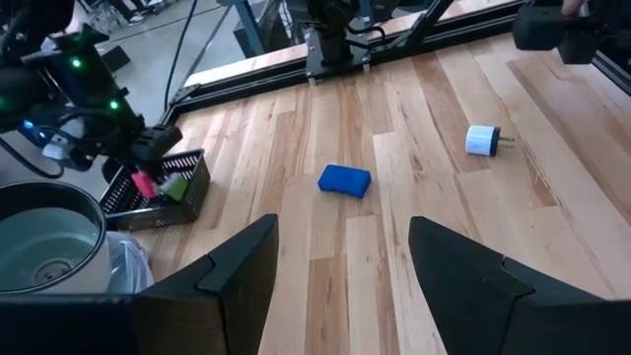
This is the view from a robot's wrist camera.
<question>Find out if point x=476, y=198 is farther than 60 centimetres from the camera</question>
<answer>no</answer>
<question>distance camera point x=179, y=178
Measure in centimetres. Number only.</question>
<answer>48.4</answer>
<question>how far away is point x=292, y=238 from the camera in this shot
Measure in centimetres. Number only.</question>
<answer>38.9</answer>
